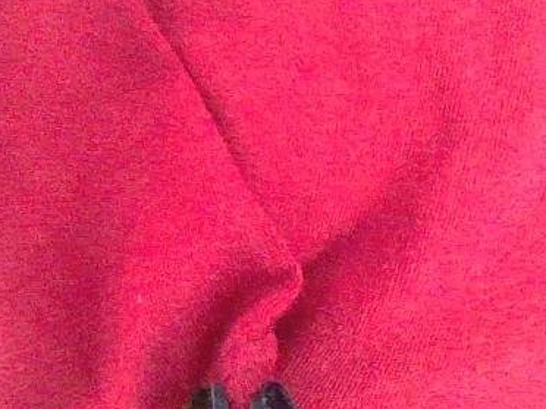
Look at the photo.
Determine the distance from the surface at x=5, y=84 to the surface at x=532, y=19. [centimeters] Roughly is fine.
10
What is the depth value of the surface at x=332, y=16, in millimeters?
106
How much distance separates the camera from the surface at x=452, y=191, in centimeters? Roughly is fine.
10
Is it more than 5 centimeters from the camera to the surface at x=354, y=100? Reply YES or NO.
YES
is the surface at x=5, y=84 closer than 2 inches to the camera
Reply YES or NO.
NO
